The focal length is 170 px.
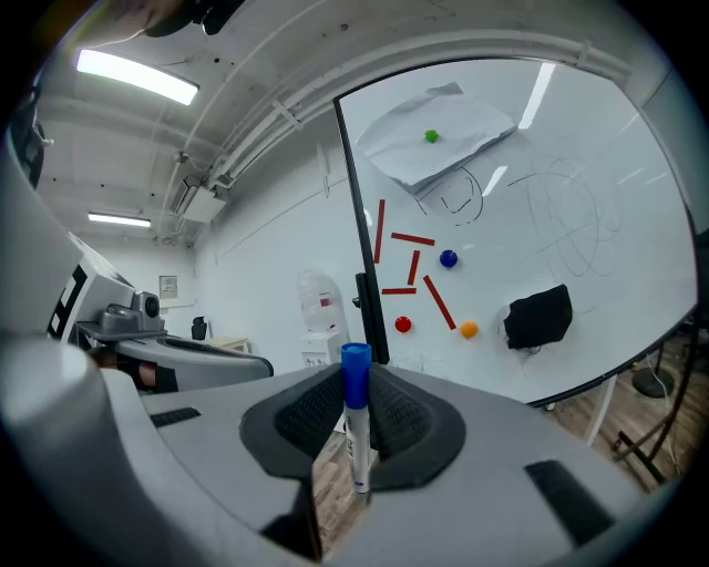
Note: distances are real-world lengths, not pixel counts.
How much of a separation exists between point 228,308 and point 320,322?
2098mm

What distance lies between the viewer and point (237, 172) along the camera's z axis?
162.0 centimetres

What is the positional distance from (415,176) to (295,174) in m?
1.954

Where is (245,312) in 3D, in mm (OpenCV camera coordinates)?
(-1561, 441, 2077)

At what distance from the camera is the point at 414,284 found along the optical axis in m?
0.293

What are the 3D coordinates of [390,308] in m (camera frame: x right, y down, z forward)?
(0.065, 0.051, 0.311)

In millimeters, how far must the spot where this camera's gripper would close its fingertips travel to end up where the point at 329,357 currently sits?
1136

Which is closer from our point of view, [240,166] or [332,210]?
[332,210]

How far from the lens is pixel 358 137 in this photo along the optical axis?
324 millimetres

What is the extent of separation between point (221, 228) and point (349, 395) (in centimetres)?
364.8

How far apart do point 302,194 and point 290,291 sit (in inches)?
41.15

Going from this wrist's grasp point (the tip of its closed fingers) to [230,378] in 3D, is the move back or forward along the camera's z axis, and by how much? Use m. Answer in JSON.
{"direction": "back", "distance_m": 0.020}

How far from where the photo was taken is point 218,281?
99.16 inches

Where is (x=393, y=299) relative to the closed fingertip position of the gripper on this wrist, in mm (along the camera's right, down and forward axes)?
(77, -19, 202)

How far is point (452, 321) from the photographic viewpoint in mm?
263

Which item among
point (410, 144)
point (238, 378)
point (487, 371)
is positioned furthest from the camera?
point (410, 144)

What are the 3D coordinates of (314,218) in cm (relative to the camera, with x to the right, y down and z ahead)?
(-41.3, -61.3, 154.4)

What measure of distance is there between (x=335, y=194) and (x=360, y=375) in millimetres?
1615

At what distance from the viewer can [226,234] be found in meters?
2.415

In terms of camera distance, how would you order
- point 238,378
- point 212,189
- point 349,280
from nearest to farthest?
1. point 238,378
2. point 349,280
3. point 212,189

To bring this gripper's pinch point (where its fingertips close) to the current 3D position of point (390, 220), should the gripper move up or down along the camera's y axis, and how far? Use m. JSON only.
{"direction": "up", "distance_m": 0.171}

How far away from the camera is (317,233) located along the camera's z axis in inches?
60.01

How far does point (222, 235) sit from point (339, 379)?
3.533 metres

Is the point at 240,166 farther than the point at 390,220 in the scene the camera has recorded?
Yes

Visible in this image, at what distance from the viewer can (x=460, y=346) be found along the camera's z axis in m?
0.256

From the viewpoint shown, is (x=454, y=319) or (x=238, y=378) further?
(x=454, y=319)

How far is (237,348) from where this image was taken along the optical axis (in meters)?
1.968
